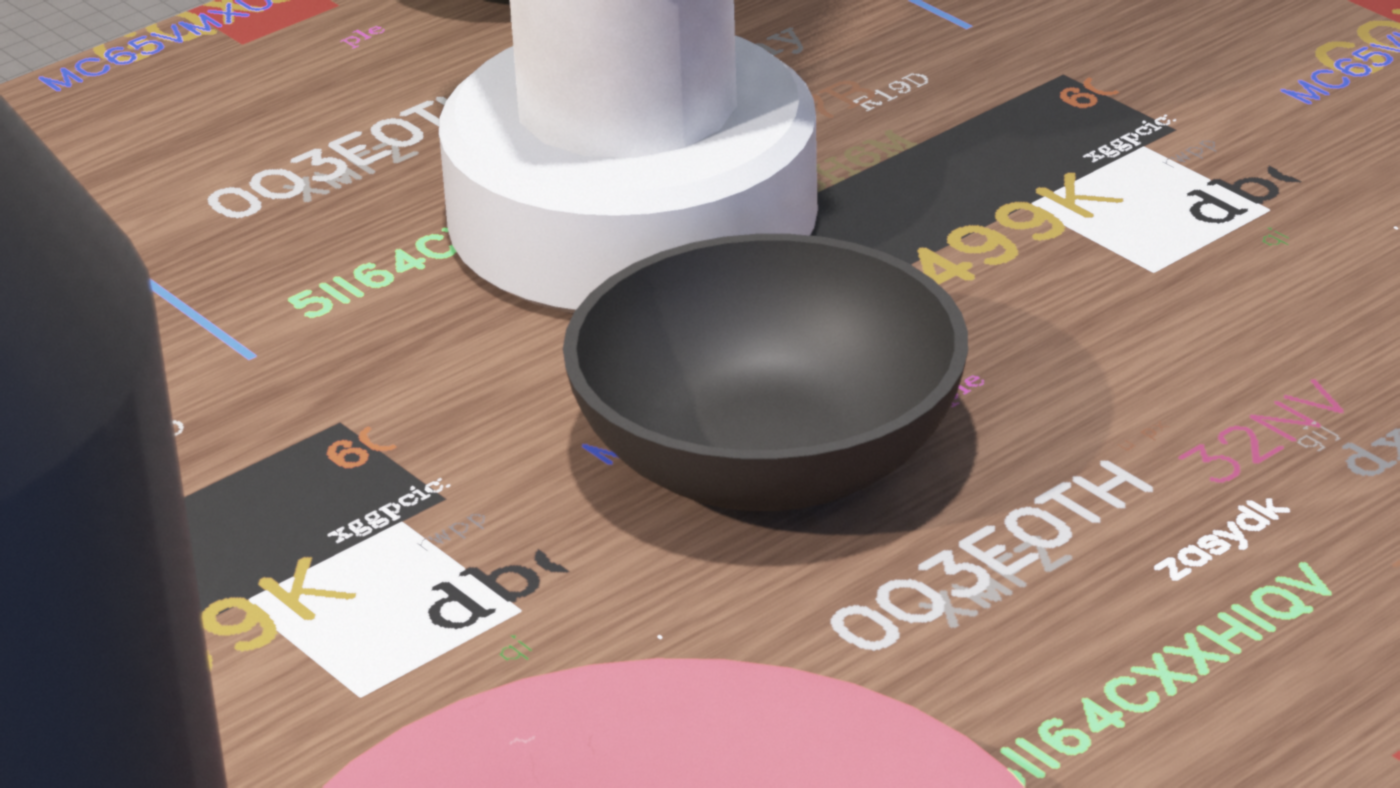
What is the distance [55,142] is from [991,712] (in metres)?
0.33

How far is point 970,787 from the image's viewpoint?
63.1 cm

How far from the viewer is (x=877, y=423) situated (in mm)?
747

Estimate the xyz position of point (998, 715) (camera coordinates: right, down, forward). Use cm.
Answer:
(6.0, 6.5, 67.1)

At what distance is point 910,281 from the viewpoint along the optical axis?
0.75 meters

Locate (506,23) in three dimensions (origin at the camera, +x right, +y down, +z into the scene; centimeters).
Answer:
(-5.3, -10.2, 91.9)

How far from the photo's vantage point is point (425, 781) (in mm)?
640

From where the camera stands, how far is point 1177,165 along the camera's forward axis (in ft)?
2.77

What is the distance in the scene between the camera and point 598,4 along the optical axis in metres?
0.77

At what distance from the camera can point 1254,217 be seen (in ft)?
2.70

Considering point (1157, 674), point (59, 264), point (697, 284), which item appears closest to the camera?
point (59, 264)

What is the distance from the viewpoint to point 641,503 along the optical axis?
2.408 feet

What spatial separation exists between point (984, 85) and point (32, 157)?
0.54 metres

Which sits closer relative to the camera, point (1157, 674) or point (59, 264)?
point (59, 264)

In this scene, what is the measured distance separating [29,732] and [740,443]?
0.39 m

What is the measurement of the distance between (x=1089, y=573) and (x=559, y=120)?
17.4cm

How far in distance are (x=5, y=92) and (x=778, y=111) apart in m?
0.23

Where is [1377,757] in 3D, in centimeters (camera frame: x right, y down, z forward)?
(13.3, 7.1, 65.6)

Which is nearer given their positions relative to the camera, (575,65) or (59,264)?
(59,264)

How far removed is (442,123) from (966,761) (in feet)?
0.82

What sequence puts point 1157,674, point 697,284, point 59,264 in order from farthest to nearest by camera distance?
point 697,284
point 1157,674
point 59,264

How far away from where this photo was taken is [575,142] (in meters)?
0.79
